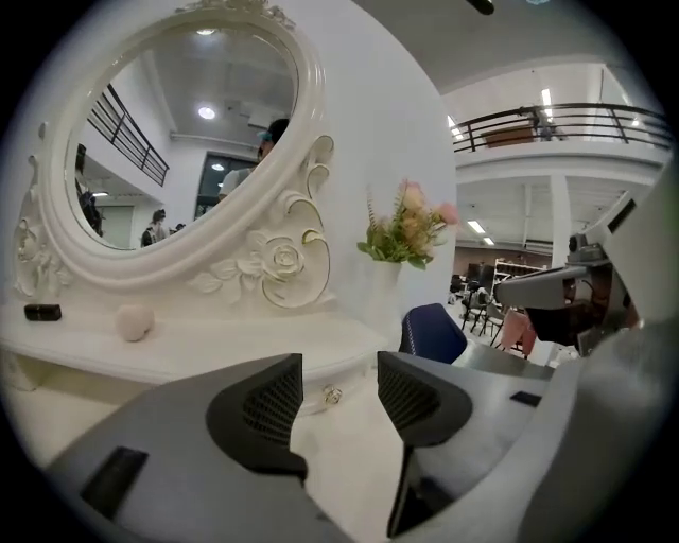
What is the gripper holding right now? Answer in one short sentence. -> The gripper isn't holding anything.
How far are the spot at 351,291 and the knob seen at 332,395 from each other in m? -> 0.225 m or so.
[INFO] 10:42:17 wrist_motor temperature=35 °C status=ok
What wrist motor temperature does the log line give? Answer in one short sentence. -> The wrist motor temperature is 35 °C.
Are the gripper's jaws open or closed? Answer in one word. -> Open
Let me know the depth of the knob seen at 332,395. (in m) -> That's 0.169 m.
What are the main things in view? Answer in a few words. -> White dressing table, mirror, flowers, chairs, balcony railing
